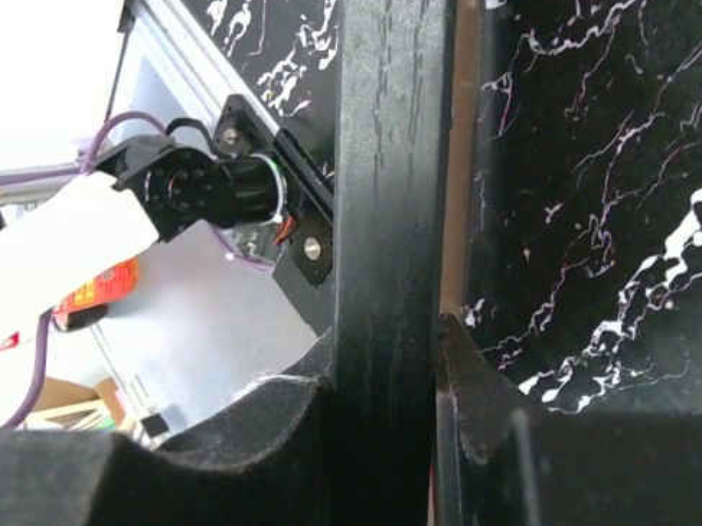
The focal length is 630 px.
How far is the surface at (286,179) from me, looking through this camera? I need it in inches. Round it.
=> 22 inches
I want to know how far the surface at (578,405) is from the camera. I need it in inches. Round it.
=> 16 inches
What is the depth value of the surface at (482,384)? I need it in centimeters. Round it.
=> 10 centimeters
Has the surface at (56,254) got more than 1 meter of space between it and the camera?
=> no
